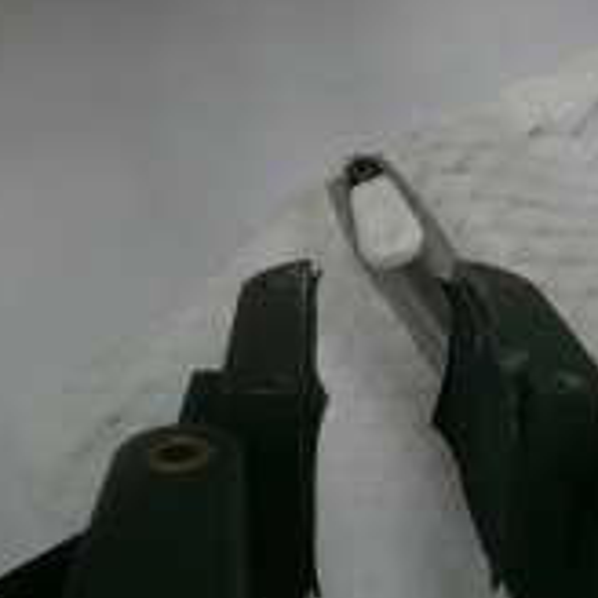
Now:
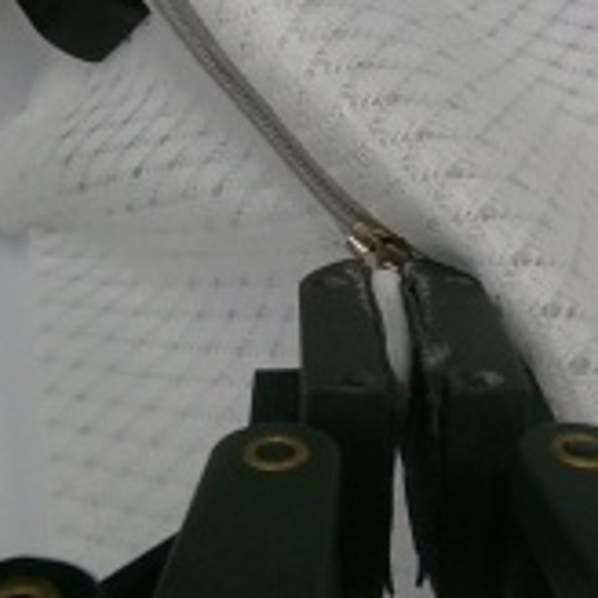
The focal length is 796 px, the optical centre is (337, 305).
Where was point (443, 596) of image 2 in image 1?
on the gripper
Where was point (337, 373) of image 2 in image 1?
on the gripper
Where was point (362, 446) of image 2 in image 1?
on the gripper
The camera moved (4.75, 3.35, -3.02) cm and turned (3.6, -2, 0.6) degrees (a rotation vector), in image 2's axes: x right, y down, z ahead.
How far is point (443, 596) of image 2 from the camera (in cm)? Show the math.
Same point in image 1: it moves with the camera, so can't triangulate
Depth by eye ≈ 8.0 cm
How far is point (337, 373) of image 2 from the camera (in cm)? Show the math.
Same point in image 1: it moves with the camera, so can't triangulate
Depth by eye ≈ 7.9 cm
